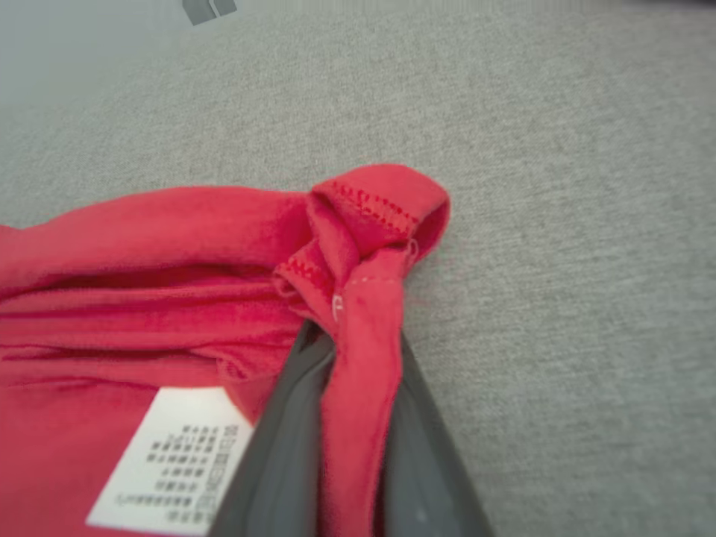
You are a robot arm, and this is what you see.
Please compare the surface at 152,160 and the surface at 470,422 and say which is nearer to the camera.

The surface at 470,422.

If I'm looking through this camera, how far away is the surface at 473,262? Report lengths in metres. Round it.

Approximately 0.11 meters.

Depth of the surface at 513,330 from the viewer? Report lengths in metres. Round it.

Approximately 0.10 meters.

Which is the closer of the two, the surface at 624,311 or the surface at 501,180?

The surface at 624,311.

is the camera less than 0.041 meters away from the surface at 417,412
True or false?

False.

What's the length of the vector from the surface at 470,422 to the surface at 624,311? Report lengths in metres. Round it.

Approximately 0.05 meters.

